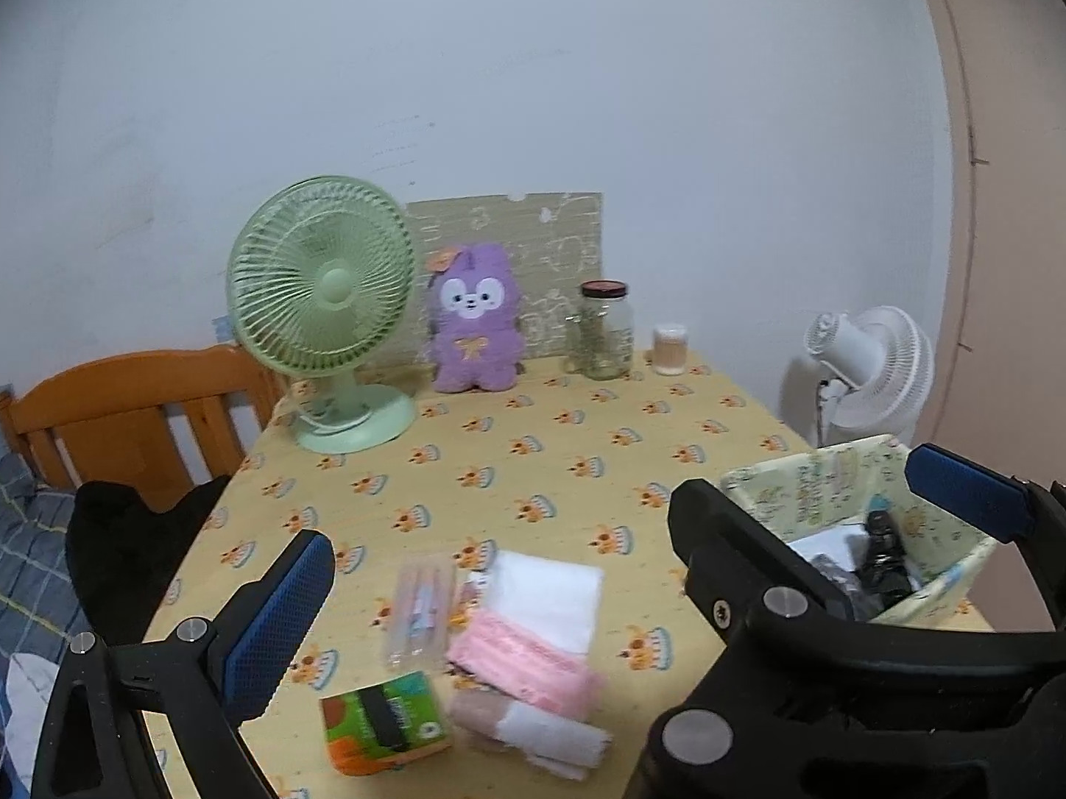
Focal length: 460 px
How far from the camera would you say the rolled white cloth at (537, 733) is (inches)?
8.1 inches

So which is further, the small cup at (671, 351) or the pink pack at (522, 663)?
the small cup

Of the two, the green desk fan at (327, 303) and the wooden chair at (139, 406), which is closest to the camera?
the green desk fan

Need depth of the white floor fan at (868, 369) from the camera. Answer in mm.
666 millimeters

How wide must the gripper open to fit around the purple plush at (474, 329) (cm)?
12.9 centimeters

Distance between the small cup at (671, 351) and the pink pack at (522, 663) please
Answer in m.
0.552 meters

